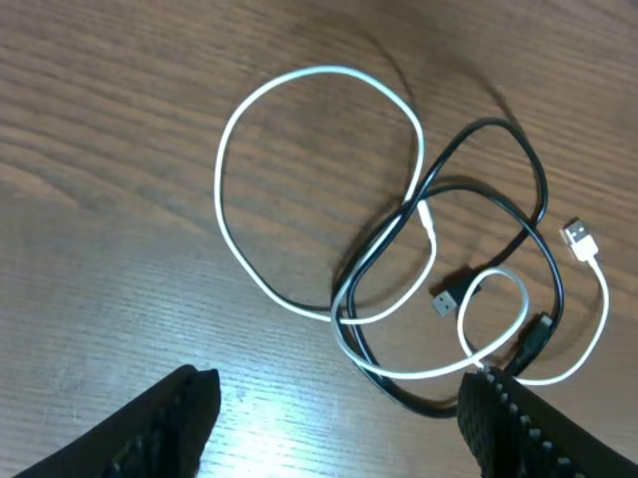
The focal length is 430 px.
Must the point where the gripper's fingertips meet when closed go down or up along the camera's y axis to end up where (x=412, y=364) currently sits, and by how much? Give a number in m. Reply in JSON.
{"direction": "down", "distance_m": 0.050}

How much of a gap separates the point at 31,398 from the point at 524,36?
1.242 ft

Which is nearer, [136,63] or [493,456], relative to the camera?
[493,456]

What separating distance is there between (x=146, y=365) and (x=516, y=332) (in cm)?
24.3

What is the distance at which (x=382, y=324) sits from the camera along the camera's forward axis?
28.1 cm

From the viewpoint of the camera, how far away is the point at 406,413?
0.290 meters

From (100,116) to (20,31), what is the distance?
2.32 inches

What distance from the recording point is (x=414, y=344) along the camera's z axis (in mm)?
285

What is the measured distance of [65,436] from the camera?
26.9 centimetres

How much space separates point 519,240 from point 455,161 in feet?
0.229

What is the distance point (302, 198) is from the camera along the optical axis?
26.7 centimetres

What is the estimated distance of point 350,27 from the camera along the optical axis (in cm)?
25.8

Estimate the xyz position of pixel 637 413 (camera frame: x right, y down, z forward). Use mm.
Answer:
(239, 131, 309)

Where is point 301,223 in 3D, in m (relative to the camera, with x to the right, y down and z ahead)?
(-0.011, -0.009, 0.268)

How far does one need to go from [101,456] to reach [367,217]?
22.4 centimetres

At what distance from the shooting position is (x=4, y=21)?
0.791 feet

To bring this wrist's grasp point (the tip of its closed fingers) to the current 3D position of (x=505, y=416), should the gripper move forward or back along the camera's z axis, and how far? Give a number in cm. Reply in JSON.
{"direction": "back", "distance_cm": 1.7}

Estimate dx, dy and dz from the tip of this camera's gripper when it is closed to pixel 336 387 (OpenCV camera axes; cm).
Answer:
(0.8, 6.3, 18.8)

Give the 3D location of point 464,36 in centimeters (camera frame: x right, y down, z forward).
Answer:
(9.1, -12.7, 26.5)

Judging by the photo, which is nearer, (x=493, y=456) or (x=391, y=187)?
(x=493, y=456)

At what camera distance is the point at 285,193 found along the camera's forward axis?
26.5 cm

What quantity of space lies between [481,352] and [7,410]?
296 mm

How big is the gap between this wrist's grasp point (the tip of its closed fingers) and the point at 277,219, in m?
0.180

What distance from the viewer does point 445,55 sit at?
26.6cm
